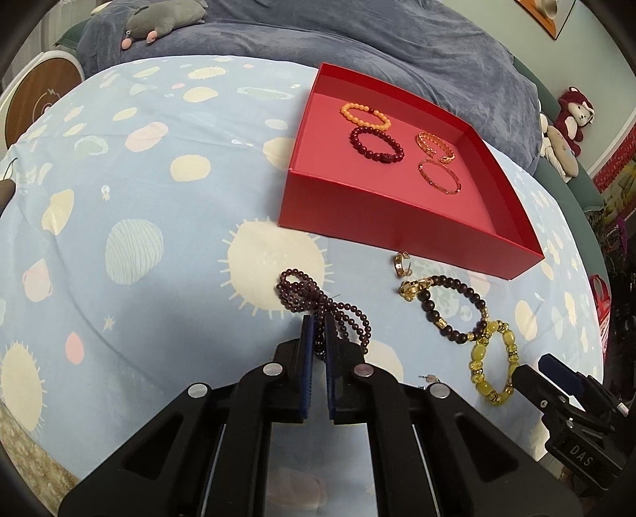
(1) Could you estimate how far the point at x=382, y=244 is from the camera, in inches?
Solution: 6.5 inches
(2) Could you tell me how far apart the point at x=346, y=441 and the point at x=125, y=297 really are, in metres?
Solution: 0.146 metres
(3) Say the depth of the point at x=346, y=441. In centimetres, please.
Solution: 10.4 centimetres
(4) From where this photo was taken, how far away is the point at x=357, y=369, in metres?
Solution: 0.077 metres
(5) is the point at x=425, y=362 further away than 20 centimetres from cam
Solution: no
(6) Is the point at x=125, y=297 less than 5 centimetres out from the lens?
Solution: no
